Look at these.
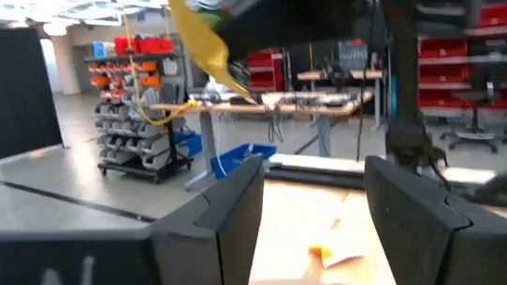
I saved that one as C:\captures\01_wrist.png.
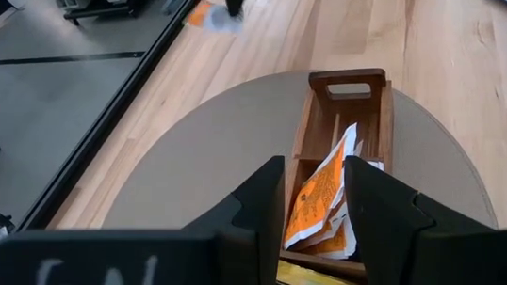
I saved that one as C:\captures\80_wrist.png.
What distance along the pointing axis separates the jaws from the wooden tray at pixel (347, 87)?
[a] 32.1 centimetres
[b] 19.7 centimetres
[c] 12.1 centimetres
b
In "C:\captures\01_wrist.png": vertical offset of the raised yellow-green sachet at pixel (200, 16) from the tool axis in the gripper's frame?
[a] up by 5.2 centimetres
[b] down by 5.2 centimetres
a
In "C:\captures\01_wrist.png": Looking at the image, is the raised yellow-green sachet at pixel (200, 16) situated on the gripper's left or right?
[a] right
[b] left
b
